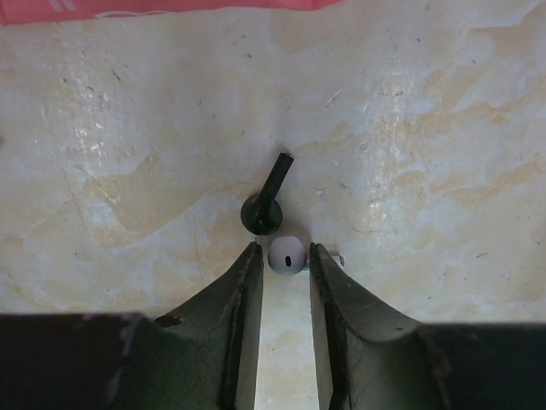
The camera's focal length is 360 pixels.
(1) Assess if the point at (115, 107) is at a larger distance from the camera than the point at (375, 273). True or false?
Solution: False.
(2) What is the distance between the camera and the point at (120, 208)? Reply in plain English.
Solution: The point at (120, 208) appears at a camera distance of 14.2 cm.
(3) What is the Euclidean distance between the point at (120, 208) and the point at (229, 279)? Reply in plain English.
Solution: The segment joining the point at (120, 208) and the point at (229, 279) has a length of 6.2 cm.
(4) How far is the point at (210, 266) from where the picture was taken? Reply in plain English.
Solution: The point at (210, 266) appears at a camera distance of 15.4 cm.
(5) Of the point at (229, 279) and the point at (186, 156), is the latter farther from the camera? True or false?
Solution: True.
